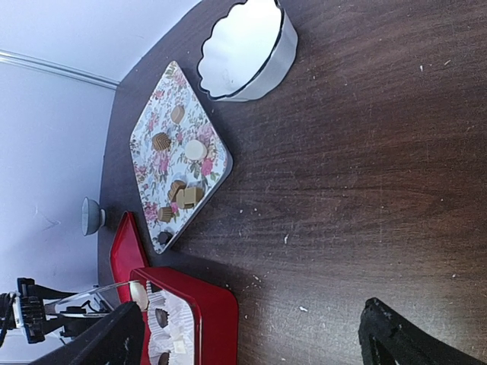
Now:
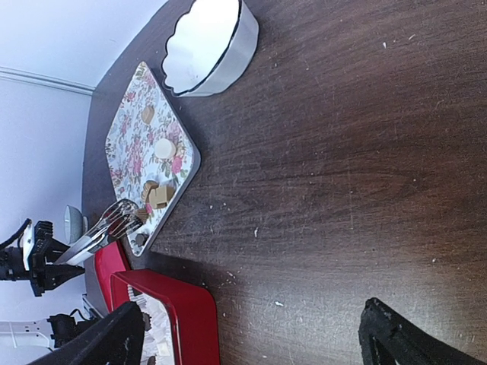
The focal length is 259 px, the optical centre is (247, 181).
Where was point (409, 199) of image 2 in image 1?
[436, 217]
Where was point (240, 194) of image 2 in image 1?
[272, 201]
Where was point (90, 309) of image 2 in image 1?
[101, 301]
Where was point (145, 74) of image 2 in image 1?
[175, 73]
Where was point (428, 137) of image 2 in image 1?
[456, 160]
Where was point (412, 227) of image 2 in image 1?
[436, 244]
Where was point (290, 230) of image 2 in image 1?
[320, 239]
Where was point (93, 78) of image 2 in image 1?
[118, 73]
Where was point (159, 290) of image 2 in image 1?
[181, 288]
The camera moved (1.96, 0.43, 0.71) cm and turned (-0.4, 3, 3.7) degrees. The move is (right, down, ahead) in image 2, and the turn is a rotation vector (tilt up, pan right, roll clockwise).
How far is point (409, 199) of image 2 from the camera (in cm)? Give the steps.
Match in image 1: (436, 217)
Lens distortion: too large to triangulate
Depth by eye ≈ 14.9 cm
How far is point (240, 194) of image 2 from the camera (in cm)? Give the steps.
Match in image 1: (272, 201)
Lens distortion: small
Without the rotation = (272, 201) rotated by (0.4, -3, -3.7) degrees = (260, 198)
Parallax in x = 260 − 240 = 20 px
Pixels from centre = 260 − 247 = 13 px
Depth = (focal length × move right − pixels from centre × move ahead) / parallax = (259 × 1.96 − 13 × 0.71) / 20 = (507.64 − 9.23) / 20 = 498.41 / 20 = 24.9 cm
